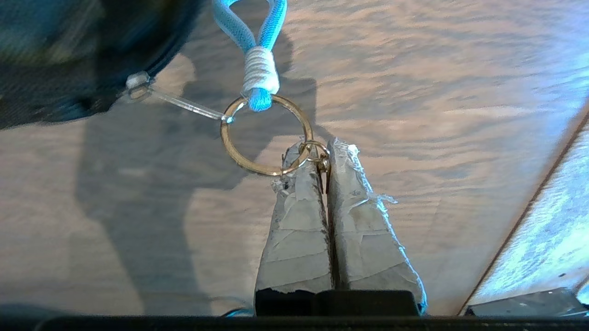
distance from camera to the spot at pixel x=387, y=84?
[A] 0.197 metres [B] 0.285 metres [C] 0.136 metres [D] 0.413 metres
B
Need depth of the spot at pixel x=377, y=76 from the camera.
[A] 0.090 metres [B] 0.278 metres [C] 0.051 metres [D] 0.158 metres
B
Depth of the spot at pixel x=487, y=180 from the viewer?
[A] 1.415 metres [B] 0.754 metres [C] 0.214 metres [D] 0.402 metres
D
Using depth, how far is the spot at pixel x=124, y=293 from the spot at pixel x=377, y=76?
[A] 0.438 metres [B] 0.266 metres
A
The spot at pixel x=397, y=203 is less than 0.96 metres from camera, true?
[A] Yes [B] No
A
